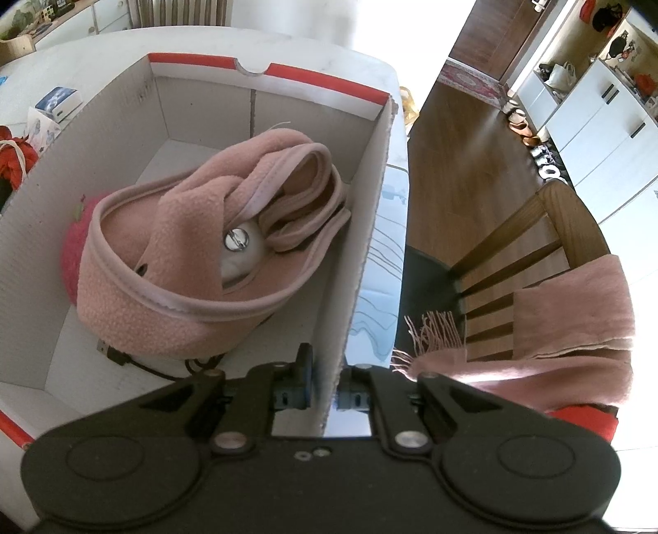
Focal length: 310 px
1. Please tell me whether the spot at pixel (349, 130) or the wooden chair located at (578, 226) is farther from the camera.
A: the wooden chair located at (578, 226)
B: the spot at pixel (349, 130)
A
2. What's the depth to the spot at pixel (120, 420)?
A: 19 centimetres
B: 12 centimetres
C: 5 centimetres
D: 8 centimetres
C
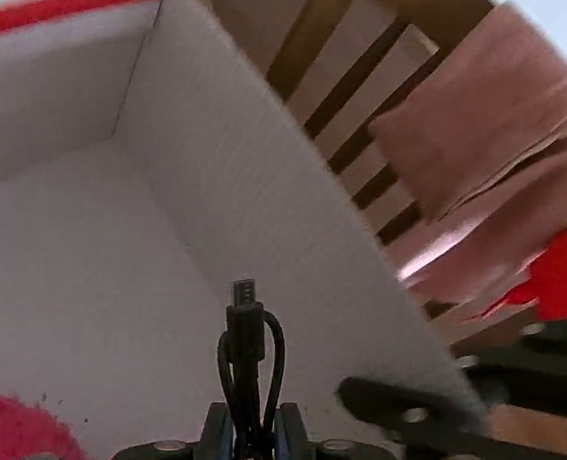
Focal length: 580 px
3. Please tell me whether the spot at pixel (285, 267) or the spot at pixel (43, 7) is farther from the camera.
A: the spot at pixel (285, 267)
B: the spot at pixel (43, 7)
A
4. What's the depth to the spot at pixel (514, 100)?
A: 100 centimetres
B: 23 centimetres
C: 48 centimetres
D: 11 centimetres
C
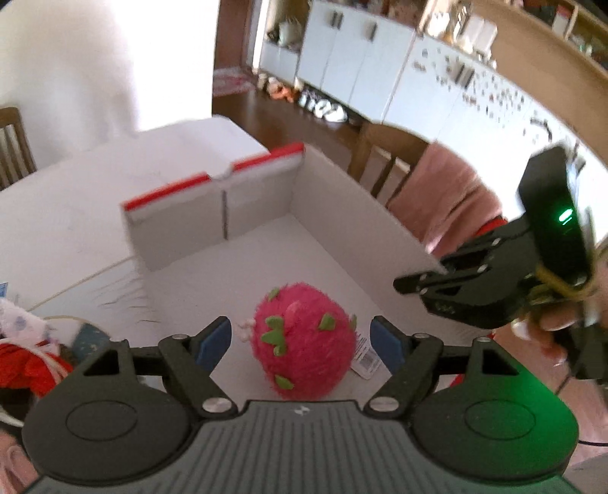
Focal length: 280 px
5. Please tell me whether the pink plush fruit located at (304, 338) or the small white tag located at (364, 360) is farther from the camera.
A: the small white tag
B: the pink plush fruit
A
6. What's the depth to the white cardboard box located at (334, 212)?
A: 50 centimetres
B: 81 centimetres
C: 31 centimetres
C
